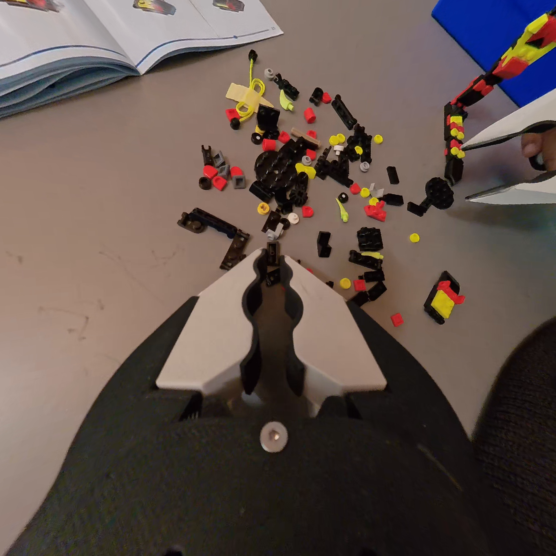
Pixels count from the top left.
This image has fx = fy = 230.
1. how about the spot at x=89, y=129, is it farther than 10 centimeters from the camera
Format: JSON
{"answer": true}
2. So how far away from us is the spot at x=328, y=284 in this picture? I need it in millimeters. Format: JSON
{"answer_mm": 160}
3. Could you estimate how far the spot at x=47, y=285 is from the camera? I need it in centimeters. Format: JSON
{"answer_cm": 11.3}
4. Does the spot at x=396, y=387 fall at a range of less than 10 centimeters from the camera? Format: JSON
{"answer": true}
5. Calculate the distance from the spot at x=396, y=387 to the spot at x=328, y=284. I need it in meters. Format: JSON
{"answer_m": 0.099}
